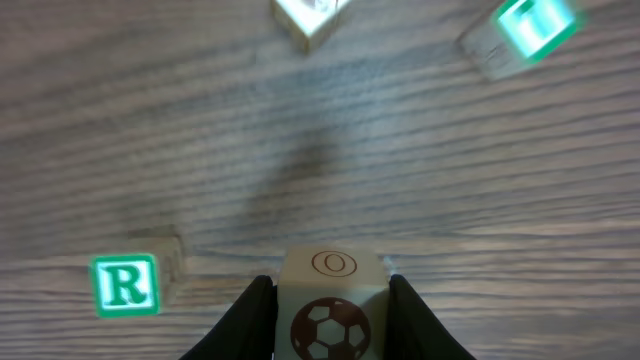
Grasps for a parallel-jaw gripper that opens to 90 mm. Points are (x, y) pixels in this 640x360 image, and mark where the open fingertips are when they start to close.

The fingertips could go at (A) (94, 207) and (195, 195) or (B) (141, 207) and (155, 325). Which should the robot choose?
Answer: B

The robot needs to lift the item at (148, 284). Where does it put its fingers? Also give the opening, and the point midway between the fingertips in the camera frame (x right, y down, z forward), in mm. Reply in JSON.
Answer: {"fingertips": [[78, 253], [222, 288]], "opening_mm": 78, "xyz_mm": [-91, 48, 171]}

